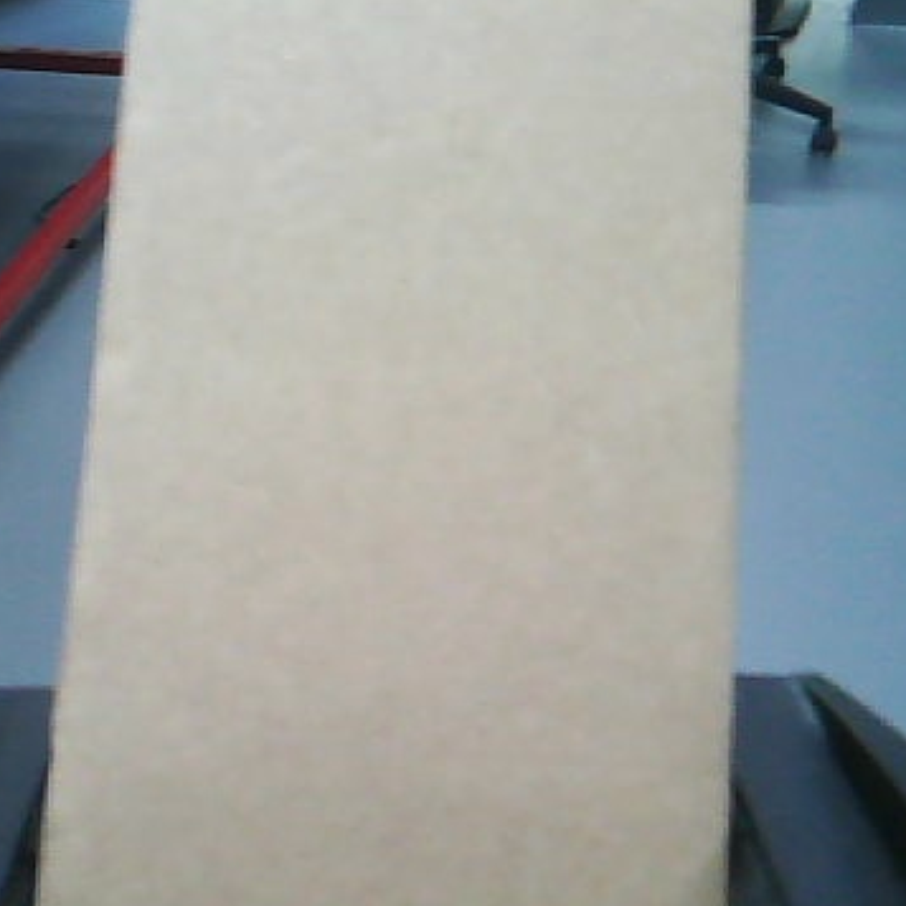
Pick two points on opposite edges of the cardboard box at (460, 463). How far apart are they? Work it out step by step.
True size ≈ 4.6 cm
Edges: (87, 453), (736, 471)
Apparent size = √((736 - 87)² + (471 - 453)²) = 649 px
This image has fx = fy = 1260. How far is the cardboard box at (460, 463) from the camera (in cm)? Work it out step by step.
Distance from the camera = focal length · true size / apparent size = 1260 · 4.6 / 649 = 8.9 cm
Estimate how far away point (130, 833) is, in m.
0.085
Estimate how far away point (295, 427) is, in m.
0.089
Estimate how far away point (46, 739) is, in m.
0.094
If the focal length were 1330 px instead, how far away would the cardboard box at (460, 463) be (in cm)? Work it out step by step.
Distance from the camera = focal length · true size / apparent size = 1330 · 4.6 / 649 = 9.4 cm
